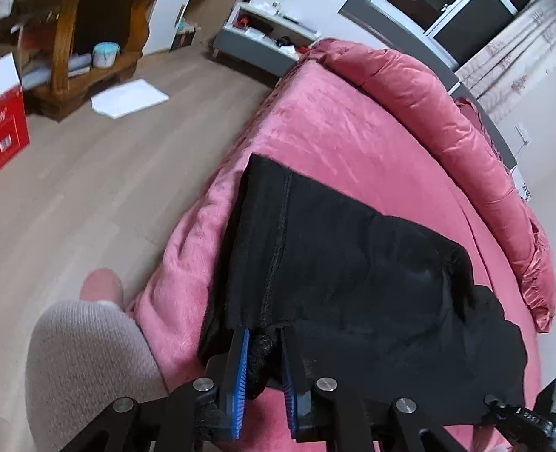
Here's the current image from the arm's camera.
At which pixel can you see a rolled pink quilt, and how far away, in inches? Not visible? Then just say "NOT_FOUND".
(440, 107), 24.2 inches
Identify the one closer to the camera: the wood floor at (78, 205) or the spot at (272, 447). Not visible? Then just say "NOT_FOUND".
The spot at (272, 447)
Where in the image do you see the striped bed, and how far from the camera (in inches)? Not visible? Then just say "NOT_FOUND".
NOT_FOUND
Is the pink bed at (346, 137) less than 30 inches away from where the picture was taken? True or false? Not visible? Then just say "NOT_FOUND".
True
